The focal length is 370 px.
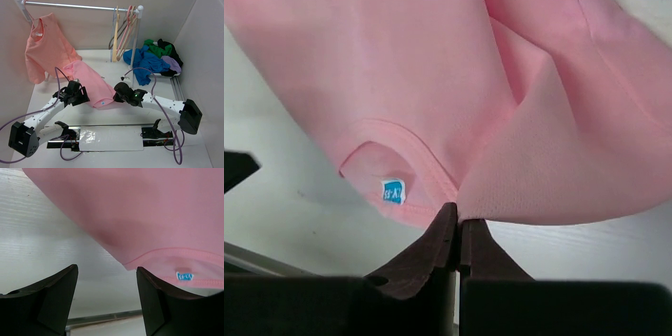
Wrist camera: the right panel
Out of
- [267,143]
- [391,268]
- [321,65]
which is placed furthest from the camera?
[267,143]

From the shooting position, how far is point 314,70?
0.276 metres

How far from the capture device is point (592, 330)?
0.030 metres

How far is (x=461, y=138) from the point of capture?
210 millimetres

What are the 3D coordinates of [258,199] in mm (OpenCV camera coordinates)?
(-198, 33, 406)

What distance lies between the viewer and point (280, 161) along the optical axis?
14.72 inches

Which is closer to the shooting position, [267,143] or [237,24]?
[237,24]

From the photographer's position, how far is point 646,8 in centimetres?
19.1

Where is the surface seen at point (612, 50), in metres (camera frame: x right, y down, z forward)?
(0.088, -0.063, 0.193)

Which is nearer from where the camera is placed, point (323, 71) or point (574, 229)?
point (574, 229)

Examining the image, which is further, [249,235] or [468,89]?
[249,235]

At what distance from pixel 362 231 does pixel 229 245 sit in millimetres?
219

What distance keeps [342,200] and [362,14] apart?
0.168m

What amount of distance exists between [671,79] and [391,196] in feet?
0.587

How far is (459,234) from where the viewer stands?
0.113 meters

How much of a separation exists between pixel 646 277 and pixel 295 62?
0.284m

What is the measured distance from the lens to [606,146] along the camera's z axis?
195mm

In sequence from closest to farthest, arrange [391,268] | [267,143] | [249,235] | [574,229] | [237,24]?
[391,268]
[574,229]
[237,24]
[267,143]
[249,235]

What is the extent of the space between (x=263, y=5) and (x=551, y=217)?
260 millimetres

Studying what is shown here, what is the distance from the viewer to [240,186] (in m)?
0.420

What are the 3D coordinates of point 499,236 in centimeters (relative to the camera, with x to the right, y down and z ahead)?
(3.8, 4.9, 26.7)

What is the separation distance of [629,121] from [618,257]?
8.9cm

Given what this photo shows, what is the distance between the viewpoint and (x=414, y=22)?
217 millimetres
